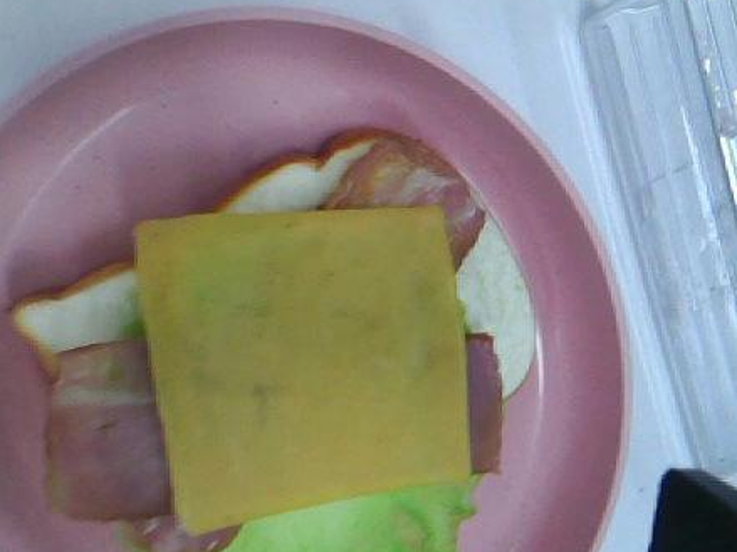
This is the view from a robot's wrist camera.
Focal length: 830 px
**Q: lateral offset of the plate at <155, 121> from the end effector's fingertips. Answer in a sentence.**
The lateral shift required before the jaws line up with the plate at <155, 121> is 1.7 in to the left.

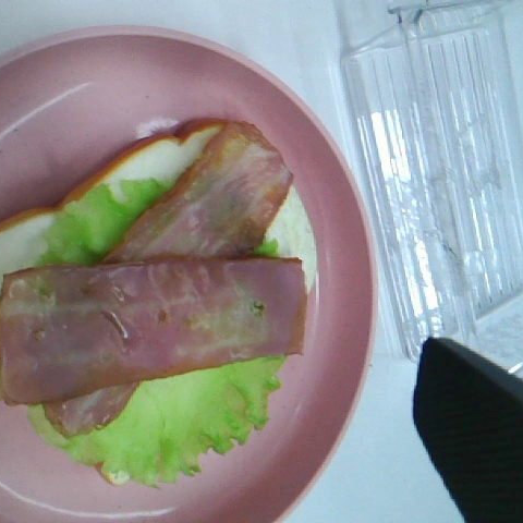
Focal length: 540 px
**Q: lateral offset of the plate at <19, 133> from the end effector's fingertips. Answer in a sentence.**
The lateral shift required before the jaws line up with the plate at <19, 133> is 2.5 in to the left.

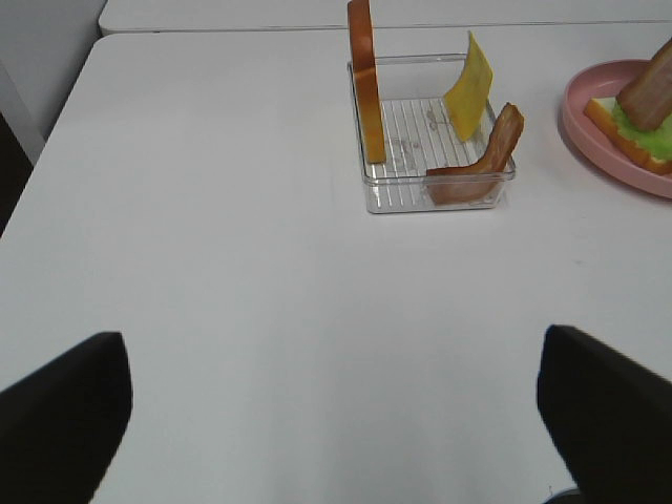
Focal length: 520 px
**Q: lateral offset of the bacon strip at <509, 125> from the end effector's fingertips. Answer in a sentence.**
The lateral shift required before the jaws line up with the bacon strip at <509, 125> is 6.3 in to the right.

